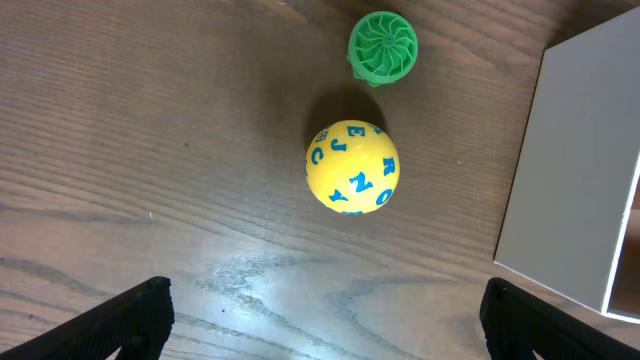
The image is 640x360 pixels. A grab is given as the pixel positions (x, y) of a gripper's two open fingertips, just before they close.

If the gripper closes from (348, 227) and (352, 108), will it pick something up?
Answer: Yes

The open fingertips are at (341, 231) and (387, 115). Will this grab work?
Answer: Yes

